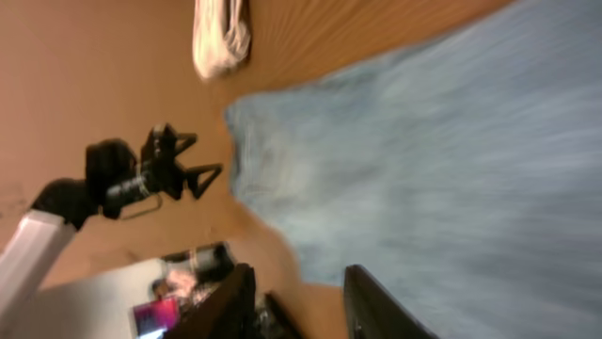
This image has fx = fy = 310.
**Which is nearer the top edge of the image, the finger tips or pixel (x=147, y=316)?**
the finger tips

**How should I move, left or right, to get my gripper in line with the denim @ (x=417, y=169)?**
right

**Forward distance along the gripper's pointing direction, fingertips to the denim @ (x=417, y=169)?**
~0.142 metres

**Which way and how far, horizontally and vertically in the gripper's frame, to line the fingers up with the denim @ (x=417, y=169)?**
right: 0.091 metres; down: 0.027 metres

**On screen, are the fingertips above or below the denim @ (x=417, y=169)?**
below

